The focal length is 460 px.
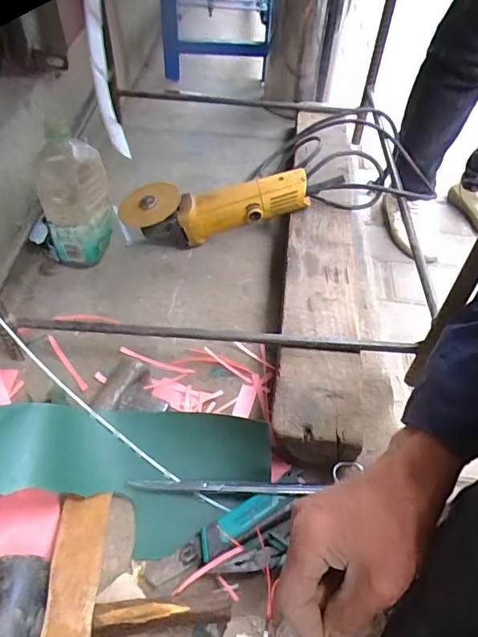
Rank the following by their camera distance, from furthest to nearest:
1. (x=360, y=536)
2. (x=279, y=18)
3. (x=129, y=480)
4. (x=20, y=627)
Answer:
(x=279, y=18)
(x=129, y=480)
(x=20, y=627)
(x=360, y=536)

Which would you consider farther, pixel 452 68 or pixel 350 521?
pixel 452 68

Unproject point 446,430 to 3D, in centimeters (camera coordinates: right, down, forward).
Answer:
(12.9, 6.9, 28.5)

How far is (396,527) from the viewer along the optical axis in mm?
272

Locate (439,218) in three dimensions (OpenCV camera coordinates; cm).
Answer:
(50.2, -25.1, 115.4)

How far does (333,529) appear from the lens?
11.05 inches

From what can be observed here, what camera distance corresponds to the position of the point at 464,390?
0.960 ft

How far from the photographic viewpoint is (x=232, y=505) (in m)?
0.486

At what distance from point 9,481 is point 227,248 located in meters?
0.459

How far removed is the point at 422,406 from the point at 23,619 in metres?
0.361

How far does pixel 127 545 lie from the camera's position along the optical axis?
462mm

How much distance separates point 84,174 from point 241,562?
1.681ft

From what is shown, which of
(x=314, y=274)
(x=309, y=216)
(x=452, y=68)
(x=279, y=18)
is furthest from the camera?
(x=279, y=18)

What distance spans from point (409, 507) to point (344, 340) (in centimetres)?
28.7

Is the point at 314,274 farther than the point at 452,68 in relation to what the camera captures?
No

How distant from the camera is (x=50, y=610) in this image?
38.7cm

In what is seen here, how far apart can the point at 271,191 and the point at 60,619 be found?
0.572 metres

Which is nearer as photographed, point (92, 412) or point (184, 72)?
point (92, 412)

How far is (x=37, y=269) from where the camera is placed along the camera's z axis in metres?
0.694

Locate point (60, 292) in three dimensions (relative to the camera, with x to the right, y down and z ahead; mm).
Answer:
(-263, -38, 678)

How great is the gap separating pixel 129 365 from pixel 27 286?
0.241 meters

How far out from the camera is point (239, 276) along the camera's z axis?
0.701m

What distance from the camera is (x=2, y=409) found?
445 mm
